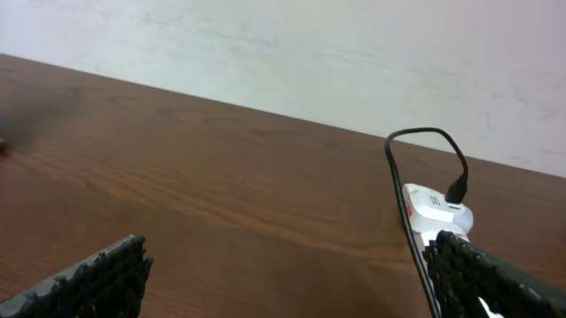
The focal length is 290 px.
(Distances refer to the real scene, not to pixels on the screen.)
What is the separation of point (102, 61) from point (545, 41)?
2.847ft

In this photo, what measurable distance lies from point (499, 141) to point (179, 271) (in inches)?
25.00

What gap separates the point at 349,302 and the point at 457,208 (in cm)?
17.2

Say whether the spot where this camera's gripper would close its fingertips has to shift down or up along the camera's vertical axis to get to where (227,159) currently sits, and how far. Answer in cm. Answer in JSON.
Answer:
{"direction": "up", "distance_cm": 3.2}

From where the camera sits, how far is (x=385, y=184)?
43.9cm

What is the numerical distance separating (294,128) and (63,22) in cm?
55.6

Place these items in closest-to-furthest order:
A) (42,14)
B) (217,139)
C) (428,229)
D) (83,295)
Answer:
(83,295)
(428,229)
(217,139)
(42,14)

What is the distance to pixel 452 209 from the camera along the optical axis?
1.064ft

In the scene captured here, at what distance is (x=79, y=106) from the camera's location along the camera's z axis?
0.53 metres

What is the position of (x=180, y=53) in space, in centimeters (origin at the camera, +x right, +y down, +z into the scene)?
(-21.1, -22.1, 60.7)

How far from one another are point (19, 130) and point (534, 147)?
918 mm

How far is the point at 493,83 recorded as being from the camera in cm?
52.5

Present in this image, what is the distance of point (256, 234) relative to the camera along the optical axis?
32.1 cm

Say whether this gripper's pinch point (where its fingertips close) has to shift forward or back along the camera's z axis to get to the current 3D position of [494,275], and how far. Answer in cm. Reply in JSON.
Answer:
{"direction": "back", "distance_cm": 3.0}

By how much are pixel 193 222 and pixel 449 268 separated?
0.949ft

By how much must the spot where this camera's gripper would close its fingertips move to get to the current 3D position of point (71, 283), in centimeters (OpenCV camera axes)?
(-5.0, -0.5, -2.7)

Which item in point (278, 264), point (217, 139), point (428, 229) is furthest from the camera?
point (217, 139)

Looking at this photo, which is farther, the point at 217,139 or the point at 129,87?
the point at 129,87

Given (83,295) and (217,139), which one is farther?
(217,139)

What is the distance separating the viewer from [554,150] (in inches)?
22.22

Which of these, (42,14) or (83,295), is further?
(42,14)

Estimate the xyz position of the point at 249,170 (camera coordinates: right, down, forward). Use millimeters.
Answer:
(-45, 20, 423)

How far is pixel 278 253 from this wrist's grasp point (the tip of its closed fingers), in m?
0.22

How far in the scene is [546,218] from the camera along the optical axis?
0.42m

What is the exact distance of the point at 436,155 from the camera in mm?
547

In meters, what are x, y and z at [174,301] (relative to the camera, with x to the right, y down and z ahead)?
(-0.091, 0.124, 0.245)

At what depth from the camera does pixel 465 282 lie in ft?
0.23
